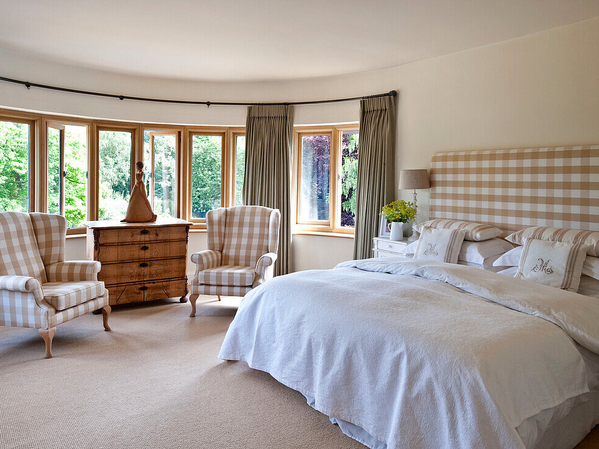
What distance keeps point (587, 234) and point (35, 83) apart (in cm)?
531

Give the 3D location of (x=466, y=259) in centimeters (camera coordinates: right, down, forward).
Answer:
(140, 30, 396)

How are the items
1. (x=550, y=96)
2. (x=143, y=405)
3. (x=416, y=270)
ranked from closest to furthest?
1. (x=143, y=405)
2. (x=416, y=270)
3. (x=550, y=96)

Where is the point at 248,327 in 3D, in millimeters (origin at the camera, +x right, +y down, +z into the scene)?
(-354, 709, 3202)

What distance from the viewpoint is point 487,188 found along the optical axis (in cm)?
427

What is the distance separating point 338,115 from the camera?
5.71 metres

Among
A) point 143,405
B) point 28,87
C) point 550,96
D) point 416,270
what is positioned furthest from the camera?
point 28,87

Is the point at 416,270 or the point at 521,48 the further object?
the point at 521,48

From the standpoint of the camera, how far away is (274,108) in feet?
19.5

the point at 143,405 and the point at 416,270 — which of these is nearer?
the point at 143,405

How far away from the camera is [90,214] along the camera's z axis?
5.60 metres

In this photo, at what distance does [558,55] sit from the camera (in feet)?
12.7

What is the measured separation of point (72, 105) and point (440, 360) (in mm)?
4891

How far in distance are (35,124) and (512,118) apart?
4.91 meters

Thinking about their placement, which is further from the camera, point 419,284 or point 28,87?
point 28,87

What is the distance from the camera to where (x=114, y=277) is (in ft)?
15.4

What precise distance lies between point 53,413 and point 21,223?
1930mm

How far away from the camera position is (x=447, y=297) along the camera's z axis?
276cm

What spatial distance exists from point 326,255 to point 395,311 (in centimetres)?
350

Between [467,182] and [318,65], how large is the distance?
2043 mm

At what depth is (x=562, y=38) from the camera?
383 centimetres

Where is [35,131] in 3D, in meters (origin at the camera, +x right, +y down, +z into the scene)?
(-2.93, -1.03, 5.10)

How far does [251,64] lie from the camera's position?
16.7ft
